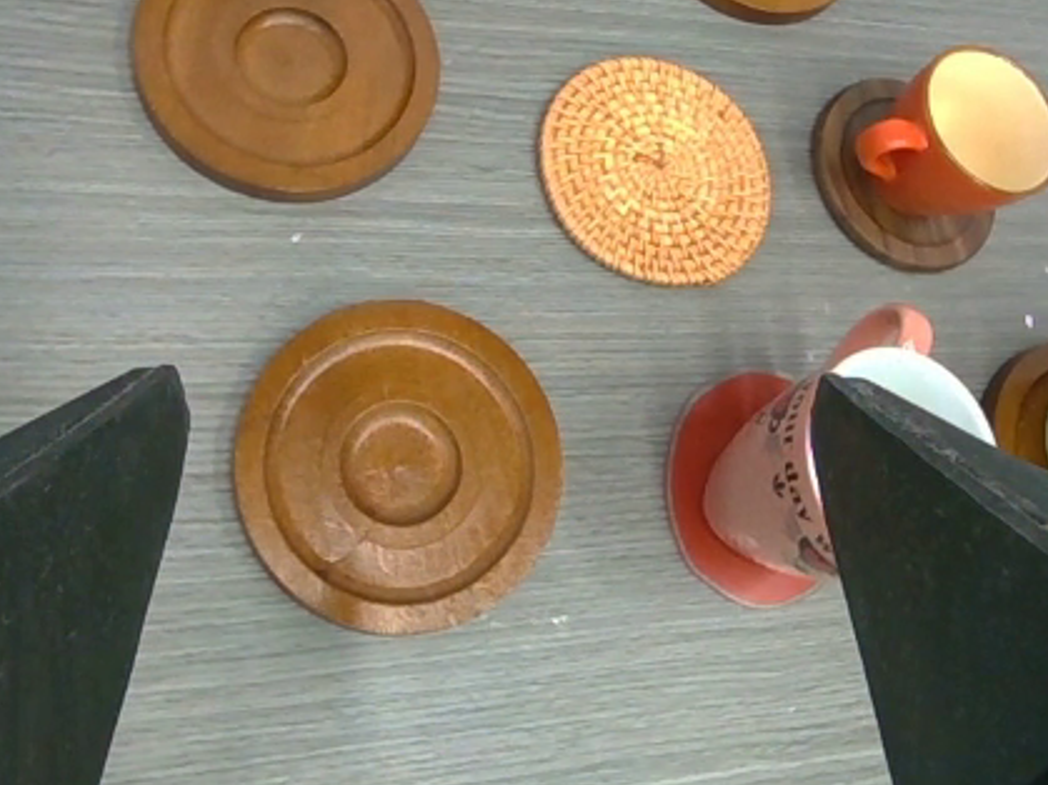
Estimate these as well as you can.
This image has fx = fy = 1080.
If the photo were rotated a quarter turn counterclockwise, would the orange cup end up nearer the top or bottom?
top

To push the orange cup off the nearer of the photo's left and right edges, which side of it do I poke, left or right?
left

